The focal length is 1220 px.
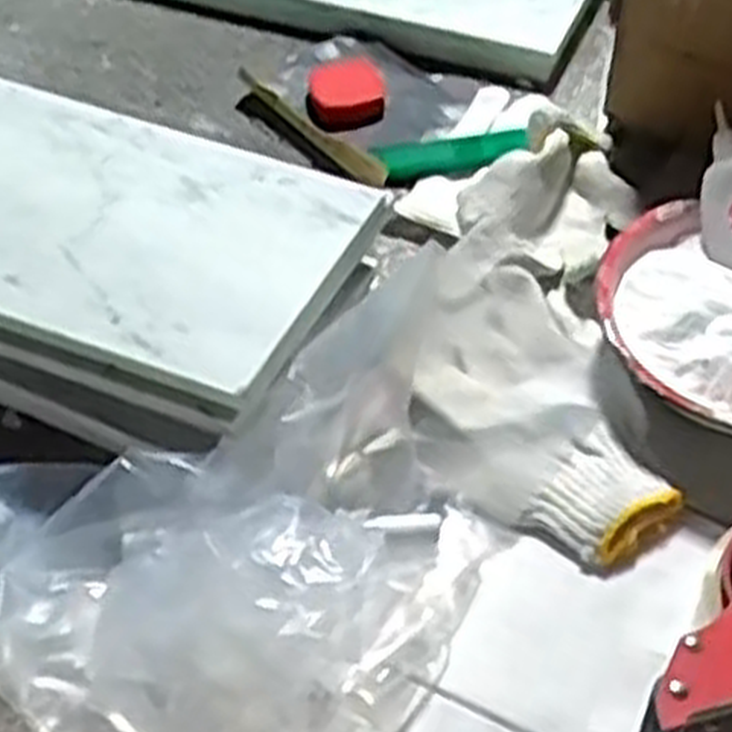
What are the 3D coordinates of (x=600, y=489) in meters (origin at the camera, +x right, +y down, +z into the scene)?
(0.115, 0.061, 0.595)

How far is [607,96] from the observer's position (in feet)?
2.767

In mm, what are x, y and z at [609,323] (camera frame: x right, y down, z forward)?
(128, -22, 632)

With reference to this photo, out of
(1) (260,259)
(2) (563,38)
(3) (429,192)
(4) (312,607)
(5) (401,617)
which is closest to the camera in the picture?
(4) (312,607)

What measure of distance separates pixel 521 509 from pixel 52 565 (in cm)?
22.0

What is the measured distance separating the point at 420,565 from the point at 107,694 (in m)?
0.147

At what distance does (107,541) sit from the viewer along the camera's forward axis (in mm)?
575

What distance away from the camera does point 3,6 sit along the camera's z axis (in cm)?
95.8

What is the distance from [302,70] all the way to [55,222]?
0.300m

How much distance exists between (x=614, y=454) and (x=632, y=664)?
109 mm

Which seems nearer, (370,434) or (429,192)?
(370,434)

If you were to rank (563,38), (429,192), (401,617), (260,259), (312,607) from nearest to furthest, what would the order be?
(312,607) < (401,617) < (260,259) < (429,192) < (563,38)

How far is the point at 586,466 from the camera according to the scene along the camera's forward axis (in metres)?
0.605

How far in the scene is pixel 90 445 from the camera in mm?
642

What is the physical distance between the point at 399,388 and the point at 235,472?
11.1 cm

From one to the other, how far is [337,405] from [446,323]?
115 mm

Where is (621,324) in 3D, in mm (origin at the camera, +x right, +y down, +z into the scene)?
(133, -21, 625)

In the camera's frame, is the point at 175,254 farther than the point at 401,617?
Yes

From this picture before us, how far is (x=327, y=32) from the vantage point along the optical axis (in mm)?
903

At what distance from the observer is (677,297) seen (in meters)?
0.639

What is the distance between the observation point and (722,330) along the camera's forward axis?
62.1 centimetres

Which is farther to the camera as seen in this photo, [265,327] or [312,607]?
[265,327]

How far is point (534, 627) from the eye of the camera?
1.839ft
